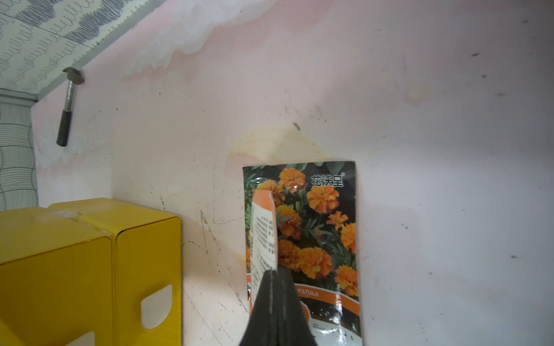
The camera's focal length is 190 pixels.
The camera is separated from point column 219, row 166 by 22.6 cm.
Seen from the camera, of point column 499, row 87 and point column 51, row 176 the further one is point column 51, row 176.
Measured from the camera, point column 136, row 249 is 21.1 cm away.
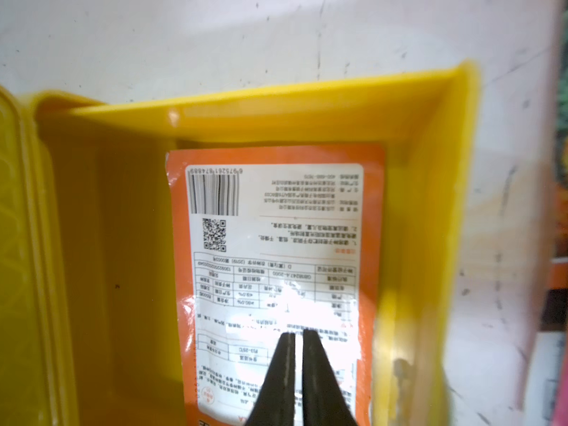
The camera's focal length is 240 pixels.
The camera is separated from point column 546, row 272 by 8.6 cm.
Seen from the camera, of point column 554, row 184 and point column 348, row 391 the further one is point column 348, row 391.
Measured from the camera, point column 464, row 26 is 8.8 cm away.
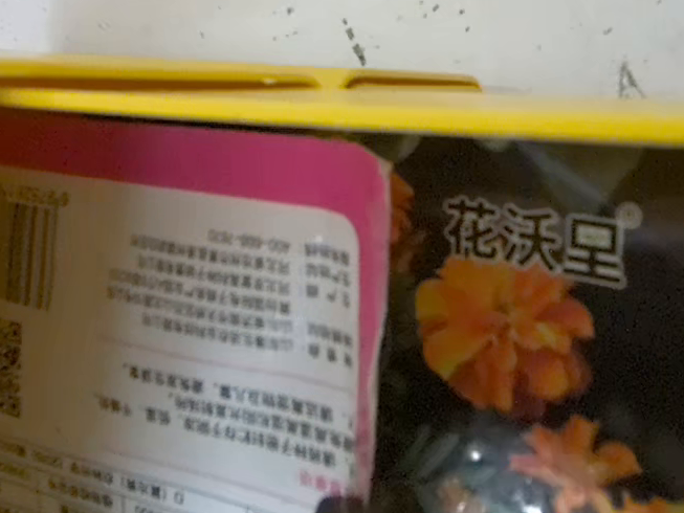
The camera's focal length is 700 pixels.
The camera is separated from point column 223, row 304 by 9.4 cm.
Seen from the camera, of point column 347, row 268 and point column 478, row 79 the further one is point column 478, row 79.
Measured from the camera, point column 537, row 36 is 17.9 cm away.
